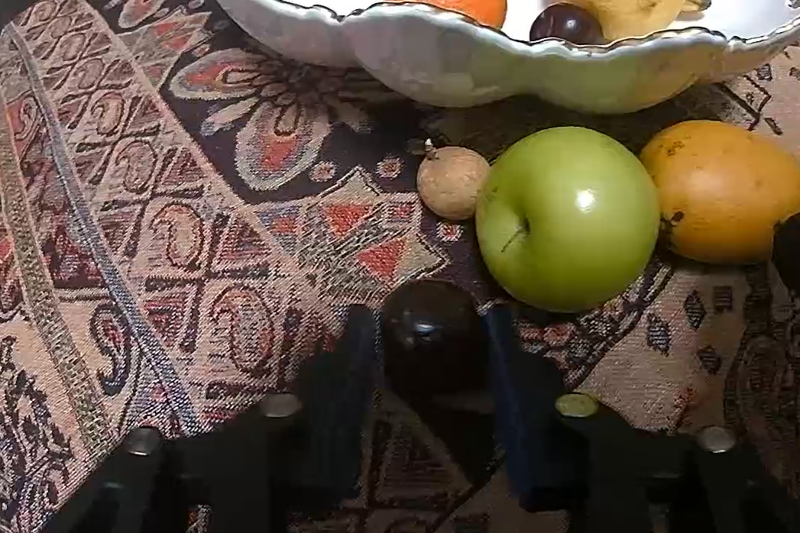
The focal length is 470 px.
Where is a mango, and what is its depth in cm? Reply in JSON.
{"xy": [724, 192], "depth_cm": 11.3}
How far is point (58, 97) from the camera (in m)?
0.177
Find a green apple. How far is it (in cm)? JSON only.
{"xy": [568, 219], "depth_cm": 10.2}
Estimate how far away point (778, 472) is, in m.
0.093
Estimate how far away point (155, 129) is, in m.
0.165
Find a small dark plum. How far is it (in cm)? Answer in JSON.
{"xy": [434, 337], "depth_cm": 10.7}
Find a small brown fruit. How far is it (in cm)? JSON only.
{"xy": [453, 185], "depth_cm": 13.3}
